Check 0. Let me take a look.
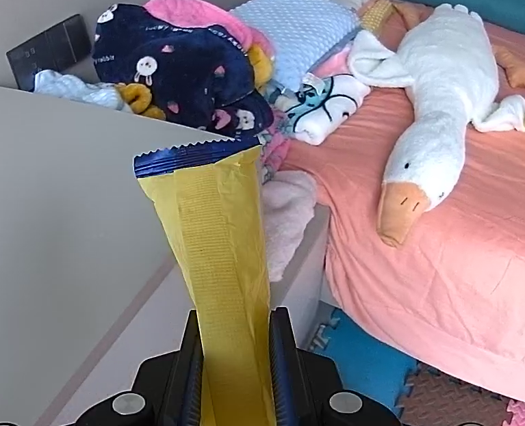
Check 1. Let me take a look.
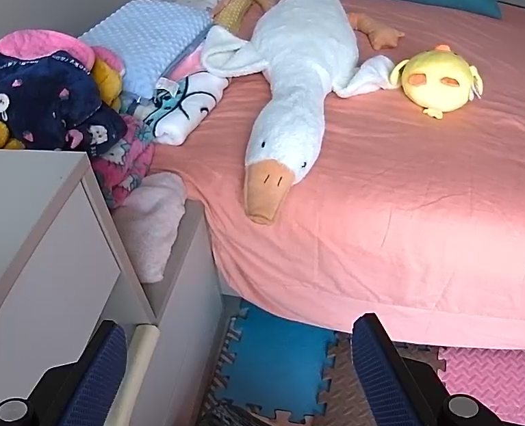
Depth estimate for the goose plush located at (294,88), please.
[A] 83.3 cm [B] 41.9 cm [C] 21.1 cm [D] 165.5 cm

A

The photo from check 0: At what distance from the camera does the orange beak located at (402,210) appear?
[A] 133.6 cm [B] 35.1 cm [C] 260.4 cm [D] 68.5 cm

D

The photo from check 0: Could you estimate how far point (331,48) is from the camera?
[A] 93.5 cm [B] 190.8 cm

A

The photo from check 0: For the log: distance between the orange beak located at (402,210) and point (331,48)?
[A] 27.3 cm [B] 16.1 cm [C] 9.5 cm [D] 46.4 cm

D

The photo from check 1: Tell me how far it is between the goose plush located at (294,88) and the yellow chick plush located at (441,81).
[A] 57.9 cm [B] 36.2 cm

B

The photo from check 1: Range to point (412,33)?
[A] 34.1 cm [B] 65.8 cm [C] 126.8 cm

C

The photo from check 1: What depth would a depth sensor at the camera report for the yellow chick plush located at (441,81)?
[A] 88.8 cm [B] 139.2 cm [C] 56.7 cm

A

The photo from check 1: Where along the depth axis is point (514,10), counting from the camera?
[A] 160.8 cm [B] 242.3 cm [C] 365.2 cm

A

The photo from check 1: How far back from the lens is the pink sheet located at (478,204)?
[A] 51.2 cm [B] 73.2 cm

B

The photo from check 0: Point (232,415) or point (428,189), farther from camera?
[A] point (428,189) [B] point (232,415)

A

